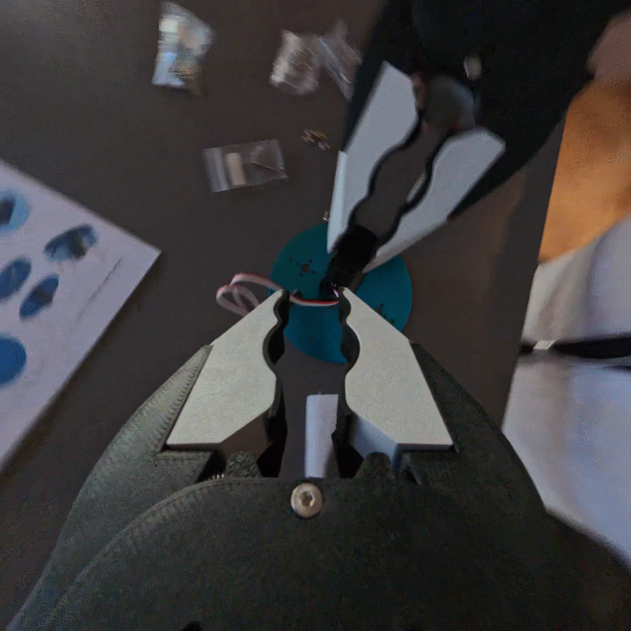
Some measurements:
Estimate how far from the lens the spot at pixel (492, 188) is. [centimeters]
13.9 cm
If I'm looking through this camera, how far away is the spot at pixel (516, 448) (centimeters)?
28.2 cm
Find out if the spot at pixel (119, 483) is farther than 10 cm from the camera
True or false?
false
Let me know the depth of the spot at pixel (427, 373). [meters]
0.082 m
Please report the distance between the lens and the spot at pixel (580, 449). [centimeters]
24.3 cm
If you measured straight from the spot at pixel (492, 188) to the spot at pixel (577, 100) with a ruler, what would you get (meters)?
2.656 m
